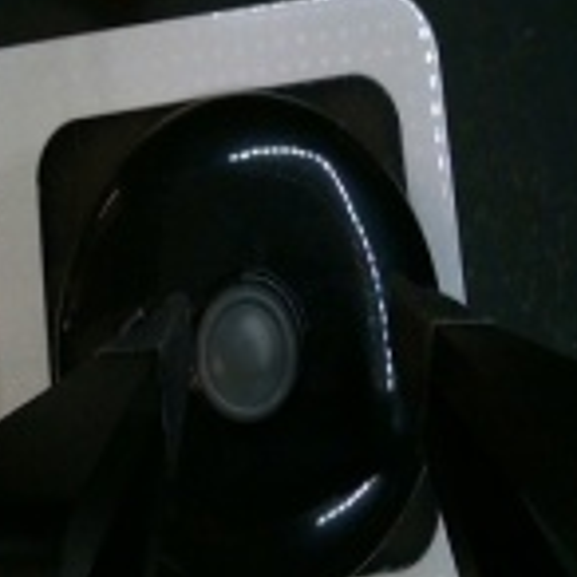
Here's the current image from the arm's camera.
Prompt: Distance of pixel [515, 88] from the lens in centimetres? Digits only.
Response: 21.7

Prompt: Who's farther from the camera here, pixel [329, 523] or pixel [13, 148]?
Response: pixel [13, 148]

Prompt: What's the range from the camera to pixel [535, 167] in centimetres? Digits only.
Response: 21.5

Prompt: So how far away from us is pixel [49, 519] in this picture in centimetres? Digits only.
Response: 7.2

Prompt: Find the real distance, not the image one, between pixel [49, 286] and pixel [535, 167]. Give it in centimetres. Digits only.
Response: 16.5

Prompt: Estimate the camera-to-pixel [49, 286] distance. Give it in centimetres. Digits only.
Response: 19.5

